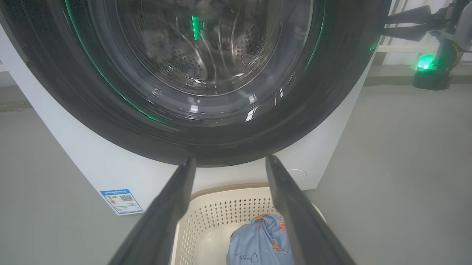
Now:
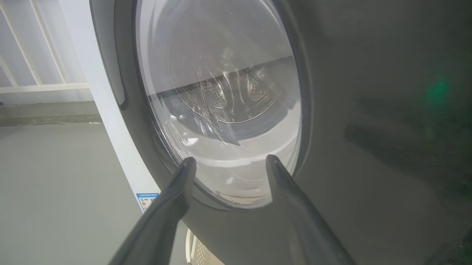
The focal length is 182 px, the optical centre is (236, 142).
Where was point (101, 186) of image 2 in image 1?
[66, 181]
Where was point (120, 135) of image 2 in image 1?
[59, 121]
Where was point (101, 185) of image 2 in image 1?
[65, 180]
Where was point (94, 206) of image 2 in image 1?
[58, 206]
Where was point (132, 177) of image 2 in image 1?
[90, 174]
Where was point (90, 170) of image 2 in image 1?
[53, 163]
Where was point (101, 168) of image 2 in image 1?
[66, 159]
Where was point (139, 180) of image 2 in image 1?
[100, 176]
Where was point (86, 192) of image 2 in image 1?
[48, 189]
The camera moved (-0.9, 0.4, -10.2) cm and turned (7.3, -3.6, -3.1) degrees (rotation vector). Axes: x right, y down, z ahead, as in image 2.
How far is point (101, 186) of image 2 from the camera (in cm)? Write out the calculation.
Same point in image 1: (66, 181)
Lens distortion: too large to triangulate
Depth by eye ≈ 71.8 cm
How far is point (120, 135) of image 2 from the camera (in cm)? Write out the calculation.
Same point in image 1: (59, 121)
Lens distortion: too large to triangulate
Depth by eye ≈ 42.0 cm
